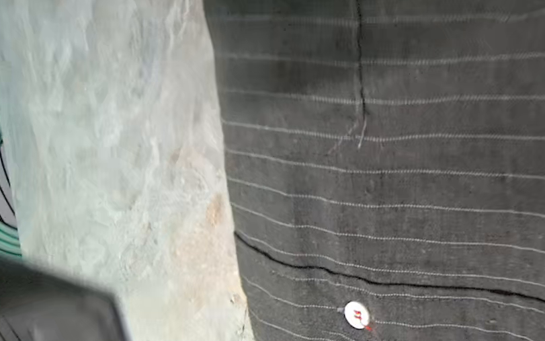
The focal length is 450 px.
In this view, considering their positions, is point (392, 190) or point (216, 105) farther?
point (216, 105)

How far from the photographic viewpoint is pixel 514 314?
0.467ft

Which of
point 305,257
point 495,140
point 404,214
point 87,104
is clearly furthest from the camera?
point 87,104

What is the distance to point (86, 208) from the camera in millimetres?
530

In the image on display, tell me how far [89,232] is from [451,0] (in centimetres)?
46.0

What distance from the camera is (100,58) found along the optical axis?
471 millimetres

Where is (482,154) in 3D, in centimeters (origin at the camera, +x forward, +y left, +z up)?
(13.8, -6.7, 0.6)

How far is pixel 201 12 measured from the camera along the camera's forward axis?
0.348 m

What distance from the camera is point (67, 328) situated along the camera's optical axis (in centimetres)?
10.1

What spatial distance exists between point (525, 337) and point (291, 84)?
12.9 cm

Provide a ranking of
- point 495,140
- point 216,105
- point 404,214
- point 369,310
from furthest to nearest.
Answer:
point 216,105, point 369,310, point 404,214, point 495,140

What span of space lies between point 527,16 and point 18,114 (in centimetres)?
62.5

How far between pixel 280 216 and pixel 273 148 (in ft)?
0.096

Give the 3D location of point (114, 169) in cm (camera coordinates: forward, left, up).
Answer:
(47.1, 12.7, -0.4)

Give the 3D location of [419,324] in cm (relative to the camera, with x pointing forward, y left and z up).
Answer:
(16.7, -5.6, -5.7)

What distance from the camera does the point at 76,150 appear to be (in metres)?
0.534

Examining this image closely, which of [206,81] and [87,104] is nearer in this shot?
[206,81]

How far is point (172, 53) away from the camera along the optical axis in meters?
0.380

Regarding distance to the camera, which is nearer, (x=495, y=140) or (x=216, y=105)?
(x=495, y=140)

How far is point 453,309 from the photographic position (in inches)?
6.15

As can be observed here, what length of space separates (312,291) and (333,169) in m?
0.058

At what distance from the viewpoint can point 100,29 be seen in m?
0.466

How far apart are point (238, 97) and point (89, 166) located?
329 mm
